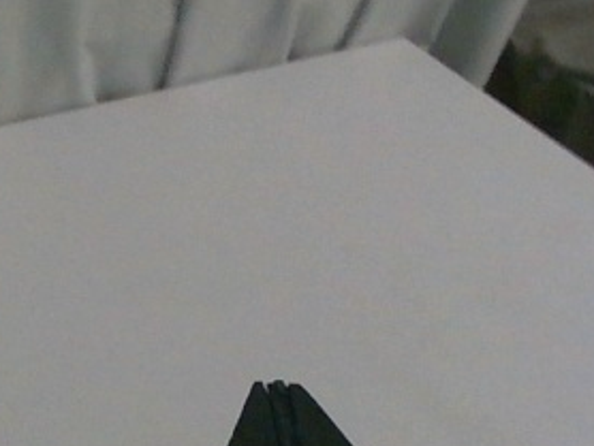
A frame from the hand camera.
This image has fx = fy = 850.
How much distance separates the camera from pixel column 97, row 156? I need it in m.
0.570 metres.

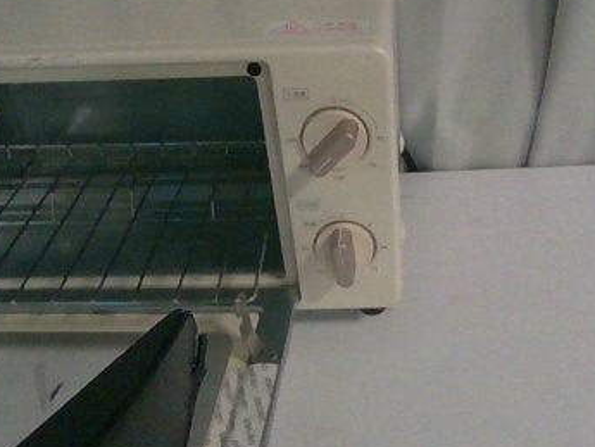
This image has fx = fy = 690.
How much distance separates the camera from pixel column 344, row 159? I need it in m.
0.372 metres.

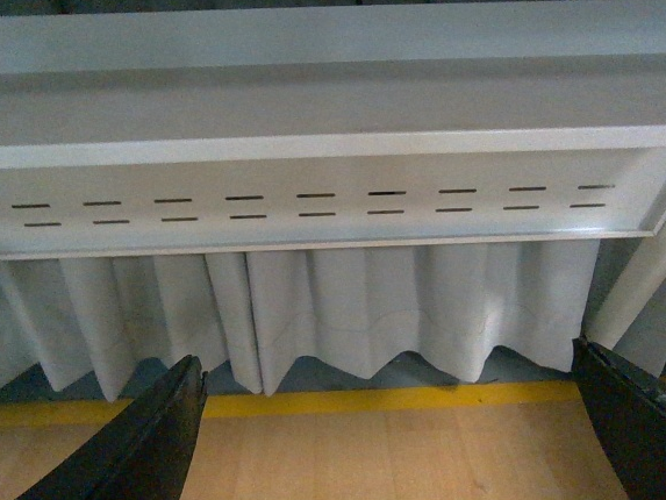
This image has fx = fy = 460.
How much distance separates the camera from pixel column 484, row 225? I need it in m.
0.584 metres.

